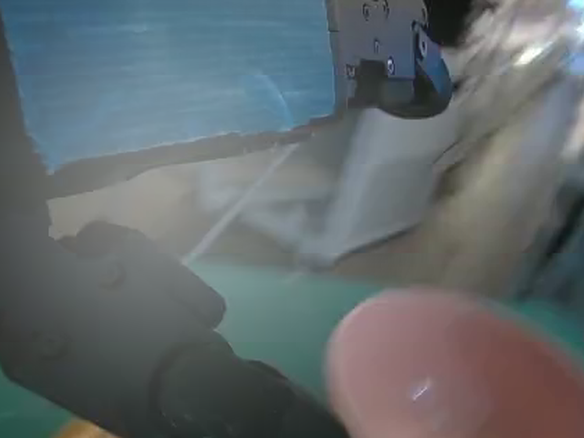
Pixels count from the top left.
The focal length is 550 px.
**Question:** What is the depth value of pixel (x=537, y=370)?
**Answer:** About 0.38 m.

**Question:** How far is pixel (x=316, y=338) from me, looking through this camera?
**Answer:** It's about 0.46 m away.

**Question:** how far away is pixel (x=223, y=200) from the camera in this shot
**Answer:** About 1.29 m.

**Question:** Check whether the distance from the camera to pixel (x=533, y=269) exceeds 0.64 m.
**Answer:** Yes

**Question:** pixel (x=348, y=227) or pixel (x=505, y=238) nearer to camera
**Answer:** Pixel (x=348, y=227) sits closer.

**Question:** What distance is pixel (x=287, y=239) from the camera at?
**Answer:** The camera is 1.72 m from pixel (x=287, y=239).

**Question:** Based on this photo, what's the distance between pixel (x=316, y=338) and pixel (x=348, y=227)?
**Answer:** That's roughly 1.17 m.

